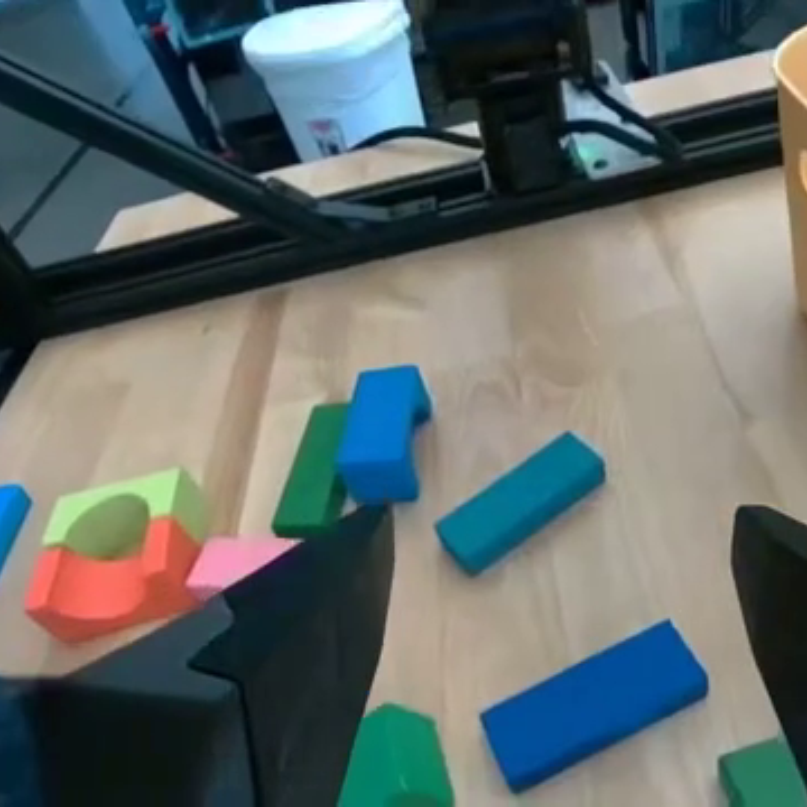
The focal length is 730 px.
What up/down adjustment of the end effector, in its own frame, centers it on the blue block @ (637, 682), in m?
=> 0.111 down
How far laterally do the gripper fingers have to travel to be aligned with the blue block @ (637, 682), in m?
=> 0.035 right
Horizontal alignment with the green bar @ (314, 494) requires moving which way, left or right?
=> left
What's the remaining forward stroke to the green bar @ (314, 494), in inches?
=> 7.5
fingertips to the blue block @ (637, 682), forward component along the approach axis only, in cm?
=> 9.2
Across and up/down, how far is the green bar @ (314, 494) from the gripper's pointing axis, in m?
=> 0.091 left, then 0.094 down
